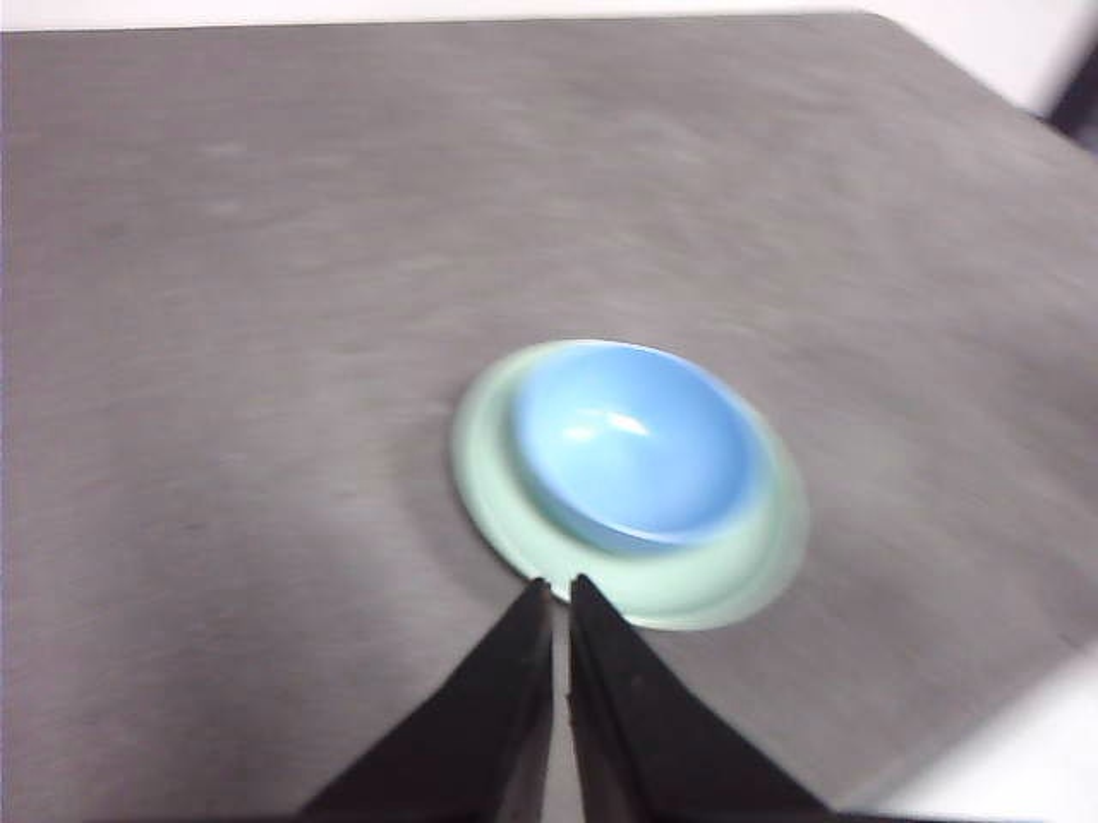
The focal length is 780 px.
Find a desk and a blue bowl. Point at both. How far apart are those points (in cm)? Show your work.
Desk: pixel (225, 342), depth ≈ 47.9 cm
Blue bowl: pixel (630, 444), depth ≈ 48.2 cm
Offset across the image ≈ 25.6 cm
Depth offset = 48.2 − 47.9 = 0.3 cm
Straight-line distance = √(offset across the image² + depth offset²) = √(25.6² + 0.3²) = 25.6 cm
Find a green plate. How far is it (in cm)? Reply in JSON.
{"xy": [500, 499], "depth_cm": 44.4}
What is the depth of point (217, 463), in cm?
42.3
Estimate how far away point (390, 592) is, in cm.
39.6
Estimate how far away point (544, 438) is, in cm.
45.7
